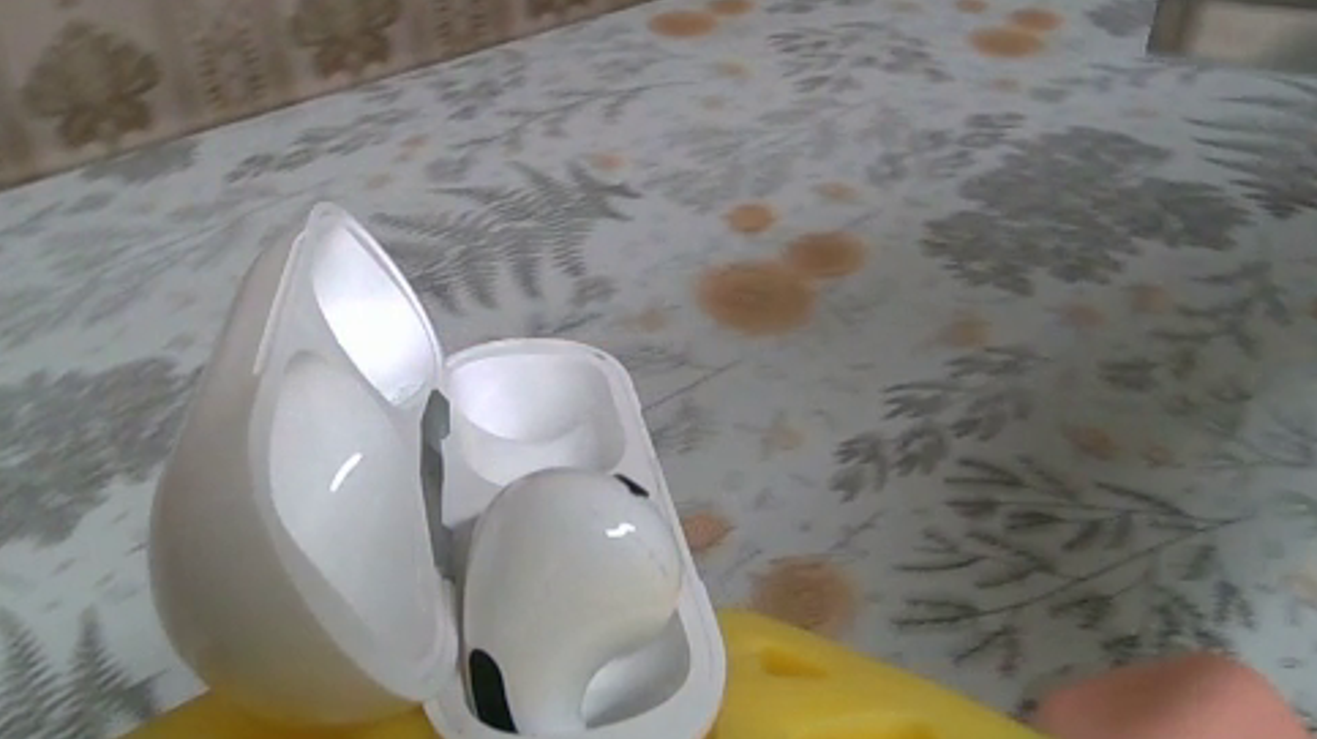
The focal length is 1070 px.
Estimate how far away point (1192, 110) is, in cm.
51.8
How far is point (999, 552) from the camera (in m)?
0.311
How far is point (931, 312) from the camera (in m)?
0.402
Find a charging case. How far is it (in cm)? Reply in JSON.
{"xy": [344, 451], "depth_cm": 7.6}
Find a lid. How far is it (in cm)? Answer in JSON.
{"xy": [304, 595], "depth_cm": 6.0}
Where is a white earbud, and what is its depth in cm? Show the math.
Pixel: (576, 560)
Edges: (462, 601), (677, 601)
Size in the image = 677 - 462 = 215 px
Real size ≈ 1.5 cm
Depth = focal length · real size / size in the image = 1070 · 1.5 / 215 = 7.5 cm
